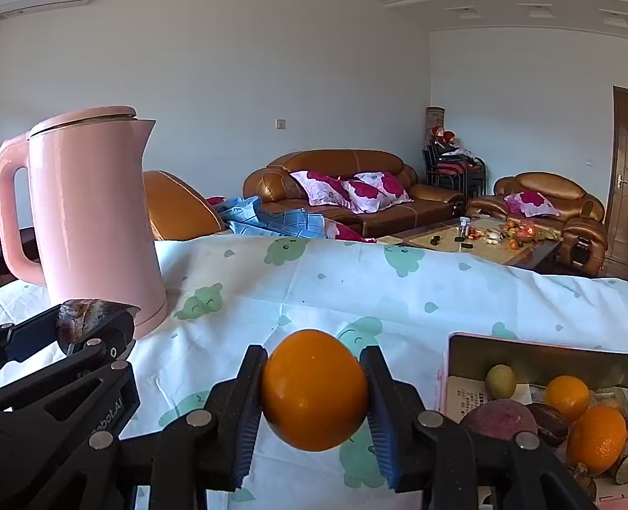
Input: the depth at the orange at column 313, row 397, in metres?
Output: 0.090 m
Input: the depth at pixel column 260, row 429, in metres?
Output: 0.201 m
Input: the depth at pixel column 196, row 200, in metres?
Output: 1.285 m
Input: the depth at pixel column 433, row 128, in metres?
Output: 4.078 m
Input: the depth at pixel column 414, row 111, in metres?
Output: 4.033 m
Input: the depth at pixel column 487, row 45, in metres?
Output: 3.374 m
